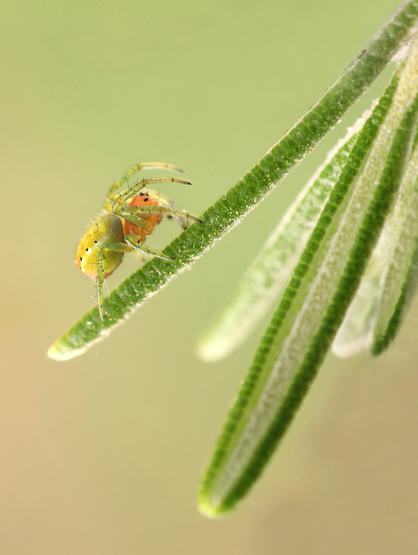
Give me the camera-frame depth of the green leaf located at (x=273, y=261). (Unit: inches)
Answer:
1.2 in or so.
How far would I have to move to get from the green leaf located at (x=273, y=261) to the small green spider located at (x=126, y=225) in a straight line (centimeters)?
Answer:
roughly 0.6 cm
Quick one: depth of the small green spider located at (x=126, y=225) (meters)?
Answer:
0.034 m from the camera.
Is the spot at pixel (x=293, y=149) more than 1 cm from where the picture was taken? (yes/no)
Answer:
yes
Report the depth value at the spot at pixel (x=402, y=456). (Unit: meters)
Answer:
About 0.039 m.
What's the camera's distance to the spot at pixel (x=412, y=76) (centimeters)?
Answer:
That's 2.6 cm.
